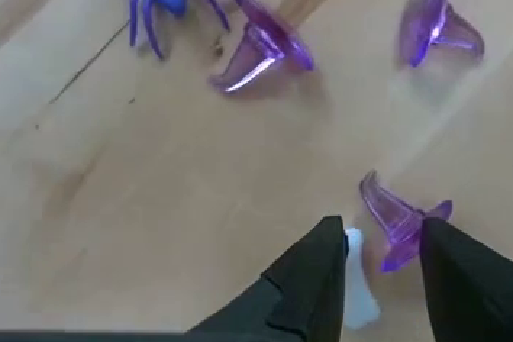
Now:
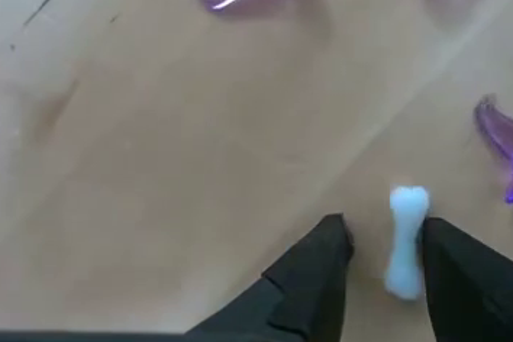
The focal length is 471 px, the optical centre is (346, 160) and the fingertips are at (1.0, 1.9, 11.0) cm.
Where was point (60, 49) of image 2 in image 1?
[81, 128]
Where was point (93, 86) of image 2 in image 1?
[111, 162]
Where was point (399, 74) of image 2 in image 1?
[389, 148]
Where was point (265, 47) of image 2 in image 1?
[269, 125]
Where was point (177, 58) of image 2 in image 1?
[191, 136]
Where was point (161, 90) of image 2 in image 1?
[175, 165]
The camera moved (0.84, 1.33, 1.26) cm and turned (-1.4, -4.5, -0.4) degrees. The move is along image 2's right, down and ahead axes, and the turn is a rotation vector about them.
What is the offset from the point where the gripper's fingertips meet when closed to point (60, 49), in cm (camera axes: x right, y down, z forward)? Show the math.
Same point in image 1: (81, 128)
Lens distortion: small
With the camera's turn undone = (81, 128) rotated by (1.4, 4.5, 0.4) degrees = (128, 116)
Shift in x = 128 - 60 = 68 px
Pixels from centre = 128 - 346 = -218 px
Depth = (focal length × move right - pixels from centre × move ahead) / shift = (471 × 0.84 - (-218) × 1.26) / 68 = (395.64 - (-274.68)) / 68 = 670.32 / 68 = 9.9 cm
Right of the camera = (x - centre x) × depth / focal length = (60 - 346) × 9.9 / 471 = -6.0 cm
Down from the camera = (y - centre y) × depth / focal length = (49 - 160) × 9.9 / 471 = -2.3 cm
From the fingertips = (right, down, depth) - fingertips = (-6.0, -2.3, 9.9) - (1.0, 1.9, 11.0) = (-7.0, -4.2, -1.1) cm
Between the fingers? no
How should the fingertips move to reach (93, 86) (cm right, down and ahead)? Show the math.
Same point in image 1: (111, 162)
Lens distortion: small
With the camera's turn undone = (111, 162) rotated by (1.4, 4.5, 0.4) degrees = (156, 149)
Shift in x = 156 - 93 = 63 px
Pixels from centre = 156 - 346 = -190 px
Depth = (focal length × move right - pixels from centre × move ahead) / shift = (471 × 0.84 - (-190) × 1.26) / 63 = (395.64 - (-239.4)) / 63 = 635.04 / 63 = 10.1 cm
Right of the camera = (x - centre x) × depth / focal length = (93 - 346) × 10.1 / 471 = -5.4 cm
Down from the camera = (y - centre y) × depth / focal length = (86 - 160) × 10.1 / 471 = -1.6 cm
From the fingertips = (right, down, depth) - fingertips = (-5.4, -1.6, 10.1) - (1.0, 1.9, 11.0) = (-6.4, -3.5, -0.9) cm
Between the fingers? no
